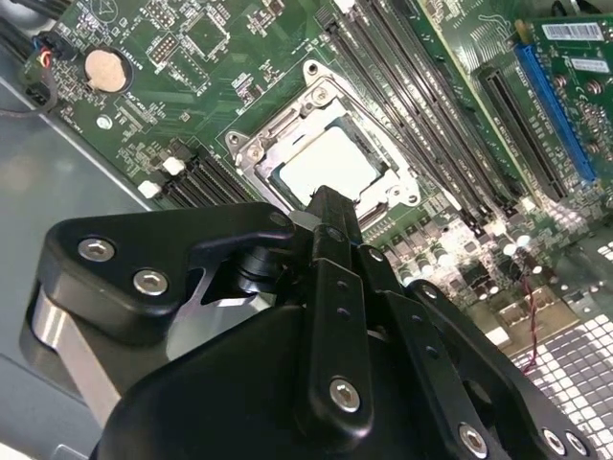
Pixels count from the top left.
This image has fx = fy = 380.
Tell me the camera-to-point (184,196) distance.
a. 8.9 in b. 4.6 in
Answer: a.
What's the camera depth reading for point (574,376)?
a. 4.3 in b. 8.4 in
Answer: b.
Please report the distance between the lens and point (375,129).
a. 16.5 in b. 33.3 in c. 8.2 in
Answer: c.
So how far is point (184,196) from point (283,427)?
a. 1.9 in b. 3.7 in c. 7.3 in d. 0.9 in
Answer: c.
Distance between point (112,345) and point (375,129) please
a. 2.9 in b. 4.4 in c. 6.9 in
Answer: c.
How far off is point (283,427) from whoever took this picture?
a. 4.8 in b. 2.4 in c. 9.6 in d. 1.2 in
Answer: b.
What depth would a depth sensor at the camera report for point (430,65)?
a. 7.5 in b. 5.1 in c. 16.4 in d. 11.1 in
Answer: a.
